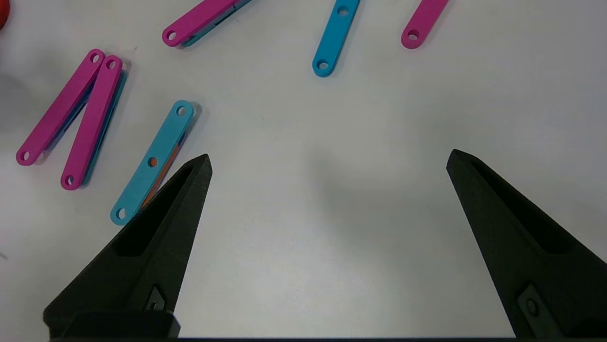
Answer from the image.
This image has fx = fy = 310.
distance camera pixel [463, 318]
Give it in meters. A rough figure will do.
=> The depth is 0.21 meters.
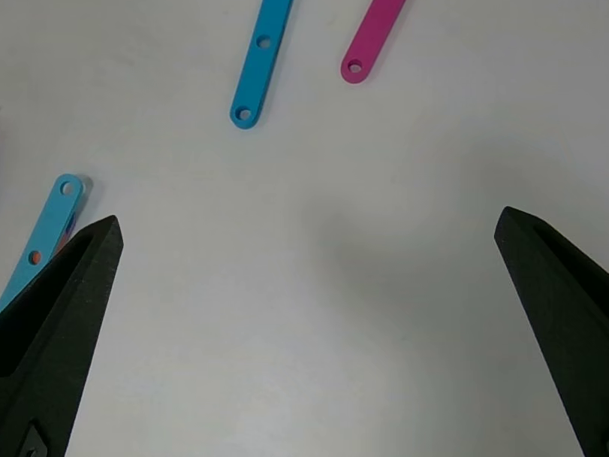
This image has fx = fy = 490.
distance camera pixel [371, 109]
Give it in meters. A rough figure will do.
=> The depth is 0.31 meters.
